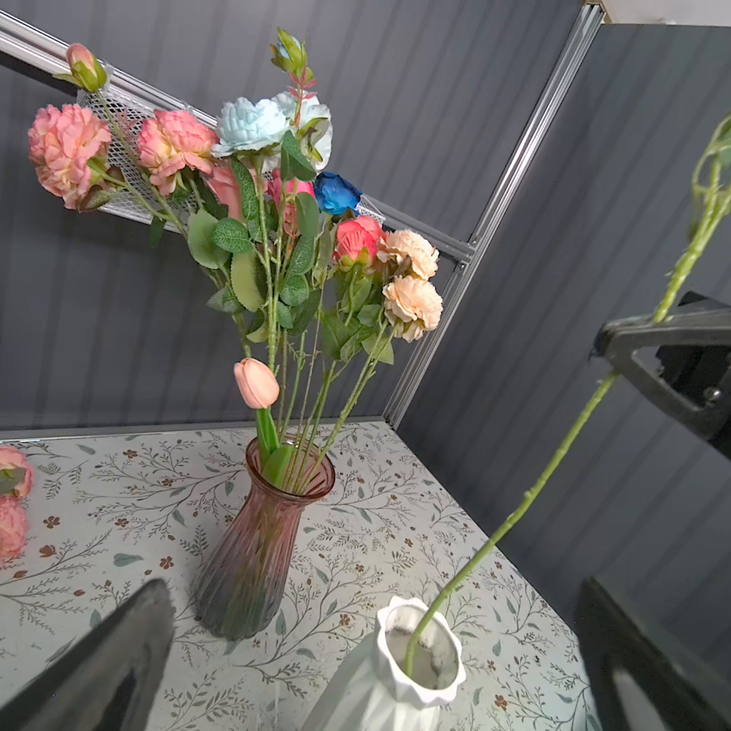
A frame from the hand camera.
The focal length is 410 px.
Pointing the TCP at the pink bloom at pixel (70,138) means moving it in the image up.
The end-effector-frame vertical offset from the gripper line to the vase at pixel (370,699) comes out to two hundred thirty-one millimetres down.
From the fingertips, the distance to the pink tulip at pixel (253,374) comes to three hundred millimetres.
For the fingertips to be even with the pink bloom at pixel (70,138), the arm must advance three hundred fifteen millimetres.
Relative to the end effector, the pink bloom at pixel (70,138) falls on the left.
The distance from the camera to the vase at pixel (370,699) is two hundred eighty-three millimetres.
